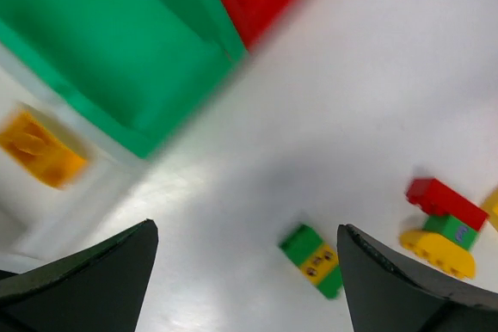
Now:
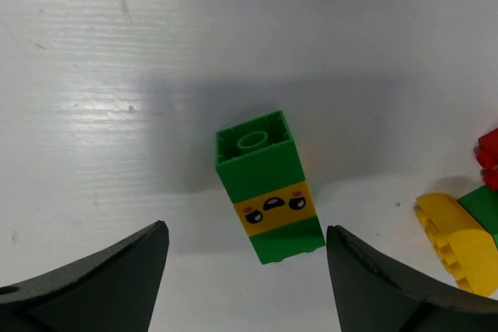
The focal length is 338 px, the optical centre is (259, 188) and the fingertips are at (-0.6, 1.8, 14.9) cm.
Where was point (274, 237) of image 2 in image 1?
[327, 280]
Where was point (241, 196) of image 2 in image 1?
[299, 262]
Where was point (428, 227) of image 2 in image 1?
[409, 247]
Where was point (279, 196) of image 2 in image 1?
[318, 256]
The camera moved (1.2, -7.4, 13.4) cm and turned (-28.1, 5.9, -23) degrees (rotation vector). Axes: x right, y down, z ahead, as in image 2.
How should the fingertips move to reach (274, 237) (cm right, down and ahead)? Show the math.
In image 1: (327, 280)
Lens distortion: small
Corrected for the turn = (327, 280) rotated by (28.1, -5.9, 23) degrees = (283, 127)
Disparity in y = 127 - 237 = -110 px
Pixels from centre = 127 - 188 = -61 px
Depth = (focal length * move down - pixels from centre * move ahead) / disparity = (338 * (-7.4) - (-61) * 13.4) / (-110) = (-2501.2 - (-817.4)) / (-110) = -1683.8 / (-110) = 15.3 cm
Right of the camera = (x - centre x) * depth / focal length = (274 - 259) * 15.3 / 338 = 0.7 cm
Down from the camera = (y - centre y) * depth / focal length = (237 - 188) * 15.3 / 338 = 2.2 cm
Offset = (right, down, depth) - fingertips = (0.7, 2.2, 15.3) - (-0.6, 1.8, 14.9) = (1.3, 0.4, 0.4) cm
Would the fingertips close on that exact spot? yes
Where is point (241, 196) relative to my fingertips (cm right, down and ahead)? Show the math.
In image 1: (299, 262)
Lens distortion: small
Corrected for the turn = (299, 262) rotated by (28.1, -5.9, 23) degrees = (266, 100)
Disparity in y = 100 - 196 = -96 px
Pixels from centre = 100 - 188 = -88 px
Depth = (focal length * move down - pixels from centre * move ahead) / disparity = (338 * (-7.4) - (-88) * 13.4) / (-96) = (-2501.2 - (-1179.2)) / (-96) = -1322 / (-96) = 13.8 cm
Right of the camera = (x - centre x) * depth / focal length = (241 - 259) * 13.8 / 338 = -0.7 cm
Down from the camera = (y - centre y) * depth / focal length = (196 - 188) * 13.8 / 338 = 0.3 cm
Offset = (right, down, depth) - fingertips = (-0.7, 0.3, 13.8) - (-0.6, 1.8, 14.9) = (-0.1, -1.5, -1.1) cm
Would the fingertips close on that exact spot? maybe
